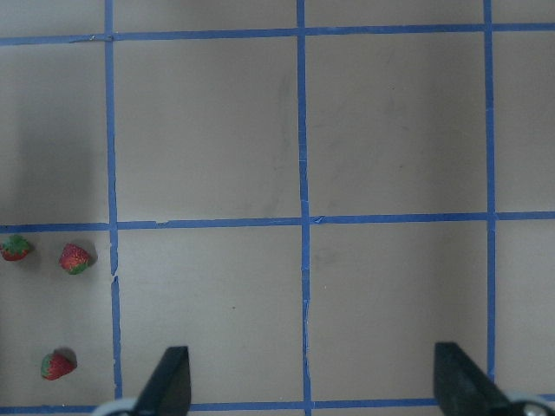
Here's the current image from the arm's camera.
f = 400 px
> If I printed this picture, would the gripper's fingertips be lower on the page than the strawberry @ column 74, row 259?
Yes.
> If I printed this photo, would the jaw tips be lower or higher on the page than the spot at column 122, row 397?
In the photo, the jaw tips appear higher than the spot at column 122, row 397.
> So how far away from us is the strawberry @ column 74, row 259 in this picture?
Looks like 48.3 cm.
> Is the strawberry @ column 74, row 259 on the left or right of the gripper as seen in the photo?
Going by the photo, left.
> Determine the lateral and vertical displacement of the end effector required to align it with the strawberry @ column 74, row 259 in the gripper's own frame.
Shift 26.1 cm left and 3.6 cm down.
